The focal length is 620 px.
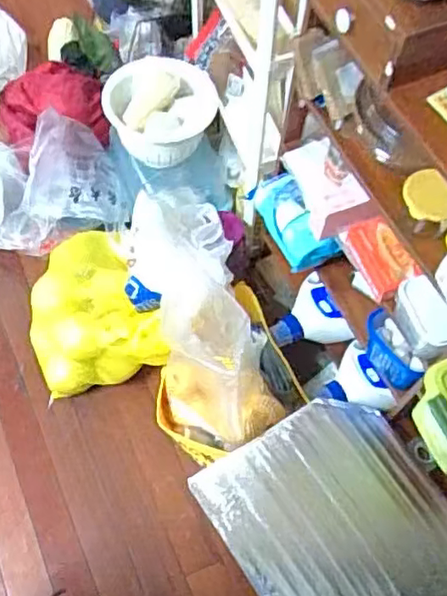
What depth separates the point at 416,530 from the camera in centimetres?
122.7

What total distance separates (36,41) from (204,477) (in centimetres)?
212.1

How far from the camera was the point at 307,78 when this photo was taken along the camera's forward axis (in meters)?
1.261

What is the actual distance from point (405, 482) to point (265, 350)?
1.448 feet

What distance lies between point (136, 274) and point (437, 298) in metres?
0.717

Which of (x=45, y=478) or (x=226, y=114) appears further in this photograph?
(x=226, y=114)

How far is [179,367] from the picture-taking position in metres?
1.316

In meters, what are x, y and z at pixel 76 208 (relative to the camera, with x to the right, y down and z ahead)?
(-0.384, -0.226, 1.650)

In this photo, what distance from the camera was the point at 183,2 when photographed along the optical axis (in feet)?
6.001

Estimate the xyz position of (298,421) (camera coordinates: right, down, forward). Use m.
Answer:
(0.155, 0.258, 1.257)

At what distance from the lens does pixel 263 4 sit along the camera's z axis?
133.5 cm

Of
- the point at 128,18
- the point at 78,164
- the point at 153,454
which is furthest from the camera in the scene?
the point at 128,18

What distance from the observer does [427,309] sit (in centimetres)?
108.9

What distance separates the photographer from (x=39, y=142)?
1593mm

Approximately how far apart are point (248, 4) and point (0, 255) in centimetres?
92.1

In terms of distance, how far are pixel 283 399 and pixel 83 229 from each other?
681mm

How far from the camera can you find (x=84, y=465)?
1.498m

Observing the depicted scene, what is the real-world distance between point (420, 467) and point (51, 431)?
89.9 centimetres

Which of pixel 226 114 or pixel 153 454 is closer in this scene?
pixel 153 454

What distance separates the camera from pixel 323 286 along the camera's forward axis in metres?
1.466

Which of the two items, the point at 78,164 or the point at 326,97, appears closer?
the point at 326,97

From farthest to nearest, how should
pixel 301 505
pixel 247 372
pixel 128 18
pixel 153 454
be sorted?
pixel 128 18, pixel 153 454, pixel 247 372, pixel 301 505

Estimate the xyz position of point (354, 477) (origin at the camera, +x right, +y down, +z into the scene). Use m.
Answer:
(0.274, 0.380, 1.271)
